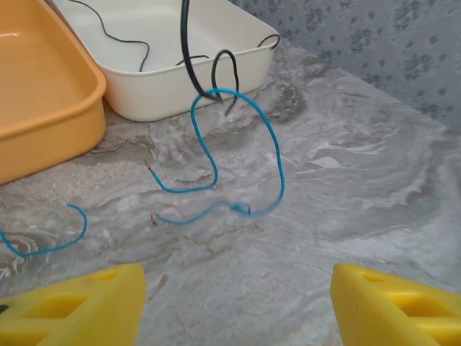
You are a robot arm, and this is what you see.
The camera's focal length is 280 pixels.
Operator: To set a cup down as far from the white tray at (157,93) as possible, which side of the image should it go on, right or left? Answer in JSON.
Robot: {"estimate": "right"}
Operator: If a hook dragged the white tray at (157,93) horizontally until it lined up with the picture's centre, would it move left or right? Answer in JSON.
Robot: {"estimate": "right"}
Operator: Compared with panning left, does panning the camera right carry less or more chance of the orange tray at (52,83) blocking the middle of the view? Answer in JSON.
Robot: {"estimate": "less"}
